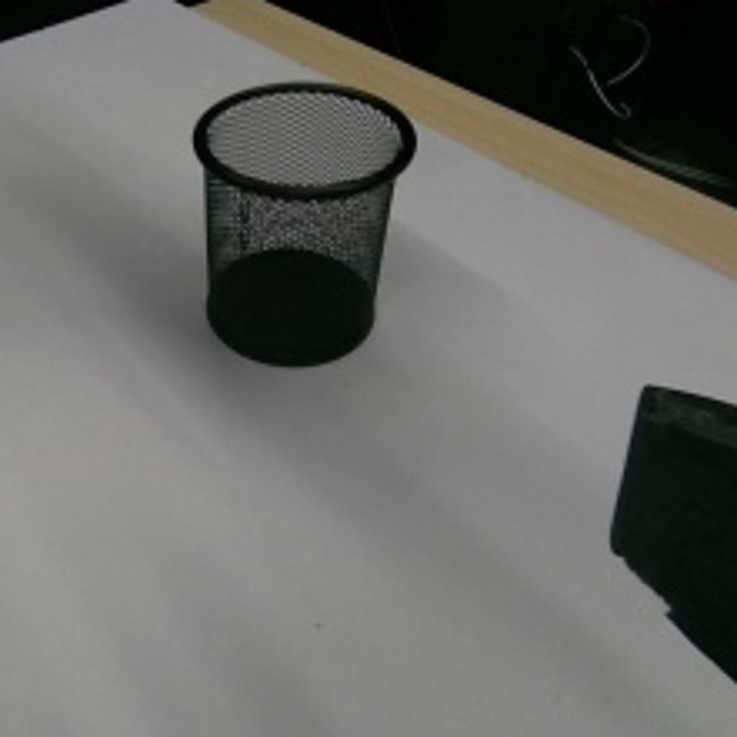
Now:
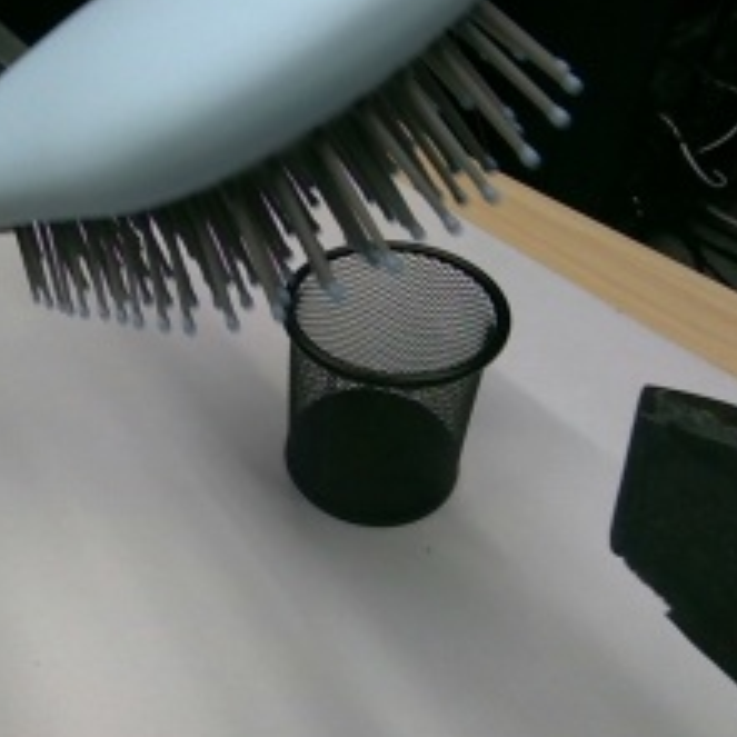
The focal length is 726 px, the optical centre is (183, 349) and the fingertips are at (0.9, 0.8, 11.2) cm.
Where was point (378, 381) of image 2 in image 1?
[291, 194]
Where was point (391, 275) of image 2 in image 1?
[303, 109]
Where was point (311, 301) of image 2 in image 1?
[223, 131]
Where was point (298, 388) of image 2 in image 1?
[213, 224]
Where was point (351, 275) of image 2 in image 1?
[264, 109]
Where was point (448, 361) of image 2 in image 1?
[359, 174]
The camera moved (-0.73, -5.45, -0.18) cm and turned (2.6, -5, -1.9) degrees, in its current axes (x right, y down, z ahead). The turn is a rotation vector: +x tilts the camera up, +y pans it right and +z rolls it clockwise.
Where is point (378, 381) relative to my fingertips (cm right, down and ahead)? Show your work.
Match in image 1: (291, 194)
Lens distortion: small
Without the rotation = (291, 194) rotated by (-2.6, 5, 1.9) degrees = (360, 231)
Parallax in y = 231 - 381 = -150 px
Pixels from centre = 231 - 349 = -118 px
Depth = (focal length · move down - pixels from centre · move ahead) / parallax = (726 · (-5.45) - (-118) · (-0.18)) / (-150) = (-3956.7 - 21.24) / (-150) = -3977.94 / (-150) = 26.5 cm
Right of the camera = (x - centre x) · depth / focal length = (378 - 183) · 26.5 / 726 = 7.1 cm
Down from the camera = (y - centre y) · depth / focal length = (381 - 349) · 26.5 / 726 = 1.2 cm
Offset = (right, down, depth) - fingertips = (7.1, 1.2, 26.5) - (0.9, 0.8, 11.2) = (6.2, 0.4, 15.3) cm
Is that point where the fingertips would close? no
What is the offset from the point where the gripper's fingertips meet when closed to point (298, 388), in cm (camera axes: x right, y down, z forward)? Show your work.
Match in image 1: (213, 224)
Lens distortion: small
Without the rotation = (213, 224) rotated by (-2.6, 5, 1.9) degrees = (280, 259)
Parallax in y = 259 - 388 = -129 px
Pixels from centre = 259 - 349 = -90 px
Depth = (focal length · move down - pixels from centre · move ahead) / parallax = (726 · (-5.45) - (-90) · (-0.18)) / (-129) = (-3956.7 - 16.2) / (-129) = -3972.9 / (-129) = 30.8 cm
Right of the camera = (x - centre x) · depth / focal length = (298 - 183) · 30.8 / 726 = 4.9 cm
Down from the camera = (y - centre y) · depth / focal length = (388 - 349) · 30.8 / 726 = 1.7 cm
Offset = (right, down, depth) - fingertips = (4.9, 1.7, 30.8) - (0.9, 0.8, 11.2) = (4.0, 0.9, 19.6) cm
Is that point where the fingertips would close? no
